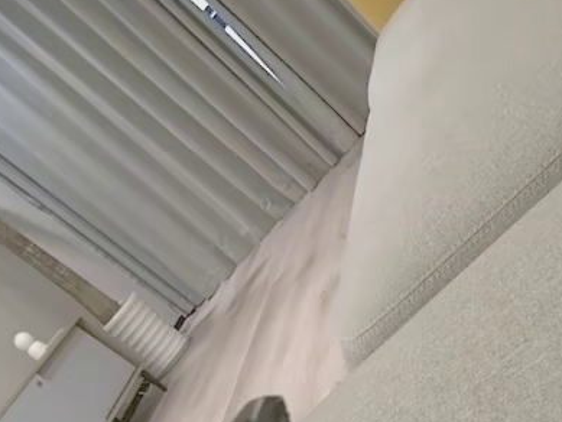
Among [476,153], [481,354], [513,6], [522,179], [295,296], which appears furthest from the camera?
[295,296]

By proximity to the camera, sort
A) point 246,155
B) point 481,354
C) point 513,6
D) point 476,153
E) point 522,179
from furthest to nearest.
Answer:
point 246,155, point 513,6, point 476,153, point 522,179, point 481,354

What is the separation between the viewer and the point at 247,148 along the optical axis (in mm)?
4000

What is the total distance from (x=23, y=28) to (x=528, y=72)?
3.69 m

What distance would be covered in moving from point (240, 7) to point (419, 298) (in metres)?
3.34

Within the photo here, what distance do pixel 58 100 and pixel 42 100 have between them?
0.257ft

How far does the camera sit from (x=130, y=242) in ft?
14.02

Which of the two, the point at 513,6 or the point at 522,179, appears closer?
the point at 522,179

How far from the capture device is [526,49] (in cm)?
74.4

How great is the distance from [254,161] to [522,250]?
11.979 feet

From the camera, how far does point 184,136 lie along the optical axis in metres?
4.04

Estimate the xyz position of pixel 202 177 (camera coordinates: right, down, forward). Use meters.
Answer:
(-0.404, -0.166, 4.088)

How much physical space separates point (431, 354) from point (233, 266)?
12.712 ft

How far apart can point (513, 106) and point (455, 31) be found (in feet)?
1.82

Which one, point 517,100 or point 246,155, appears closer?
point 517,100

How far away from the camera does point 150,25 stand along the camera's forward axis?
3.89 metres

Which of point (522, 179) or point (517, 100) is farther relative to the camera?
point (517, 100)

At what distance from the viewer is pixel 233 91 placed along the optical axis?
3.92 meters

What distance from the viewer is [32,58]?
4.04m

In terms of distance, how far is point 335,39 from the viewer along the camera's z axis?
3.75 metres

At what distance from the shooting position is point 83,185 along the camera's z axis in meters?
4.21

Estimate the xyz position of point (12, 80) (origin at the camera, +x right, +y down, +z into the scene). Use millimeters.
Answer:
(-1321, -624, 4093)

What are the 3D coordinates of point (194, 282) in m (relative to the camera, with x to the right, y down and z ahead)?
(-0.494, 0.419, 4.284)
